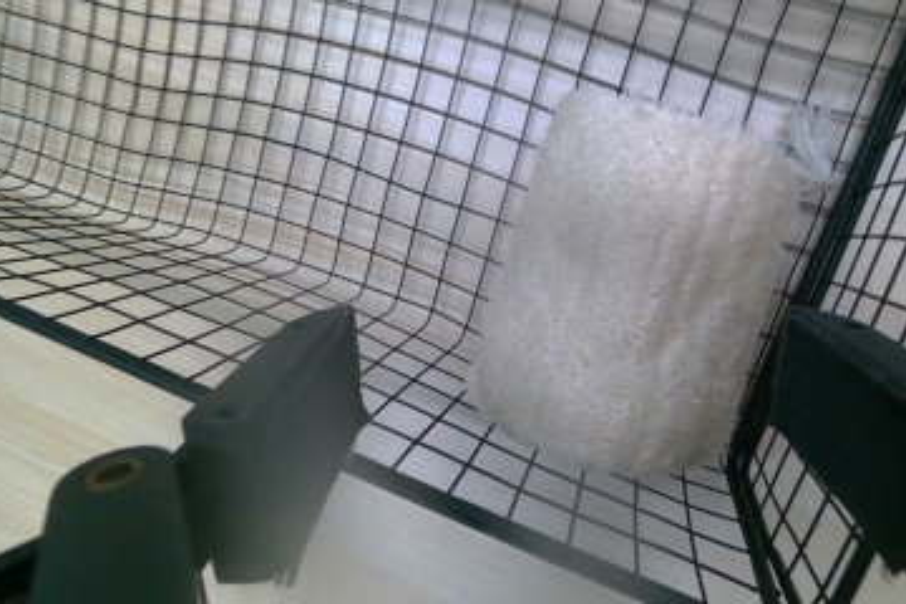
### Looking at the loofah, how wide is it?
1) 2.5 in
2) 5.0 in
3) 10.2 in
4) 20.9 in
1)

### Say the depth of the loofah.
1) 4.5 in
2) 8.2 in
1)

